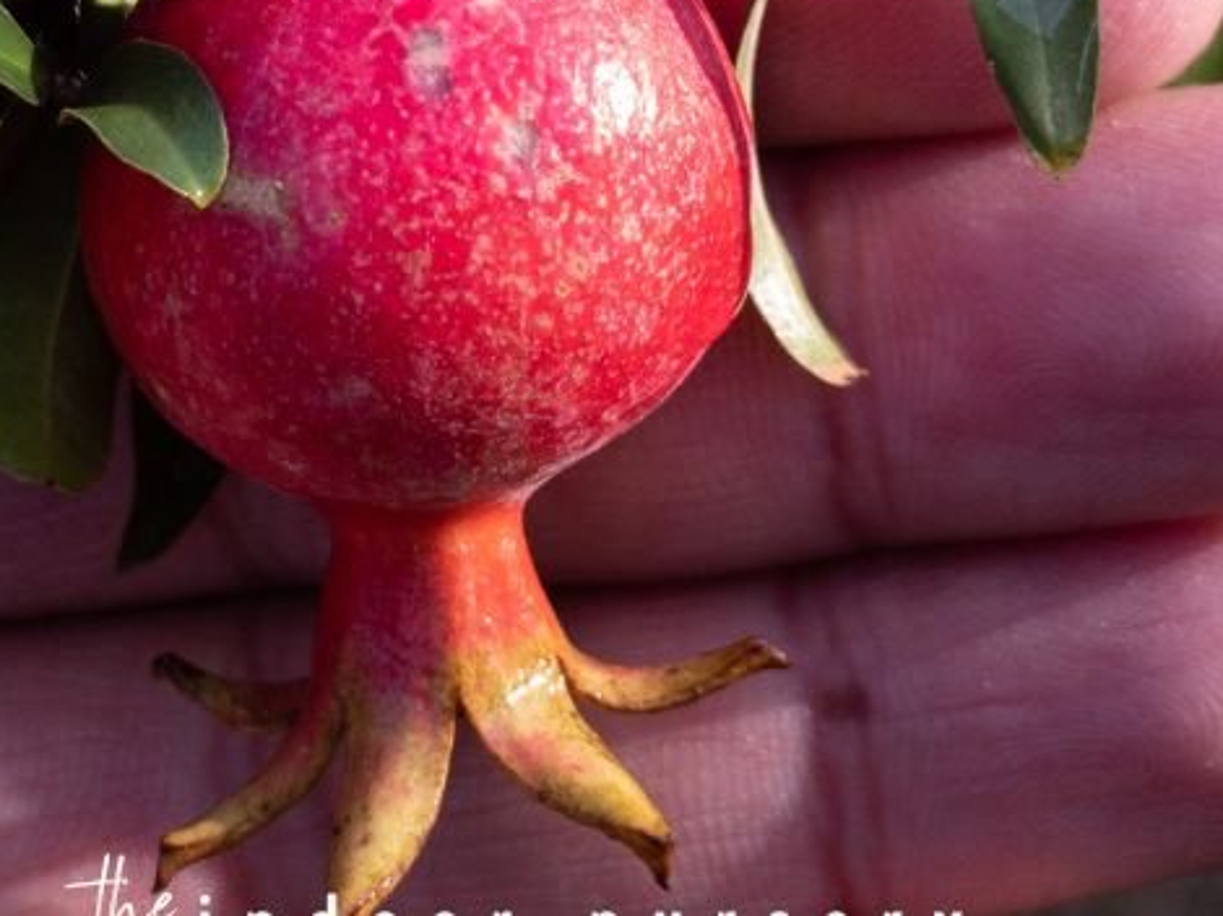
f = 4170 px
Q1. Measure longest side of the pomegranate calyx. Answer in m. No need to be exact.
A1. 0.03 meters

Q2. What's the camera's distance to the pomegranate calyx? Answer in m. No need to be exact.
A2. 0.19 meters

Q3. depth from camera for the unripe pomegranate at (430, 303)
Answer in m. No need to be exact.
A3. 0.18 meters

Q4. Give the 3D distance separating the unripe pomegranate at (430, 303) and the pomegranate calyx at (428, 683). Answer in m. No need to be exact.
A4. 0.02 meters

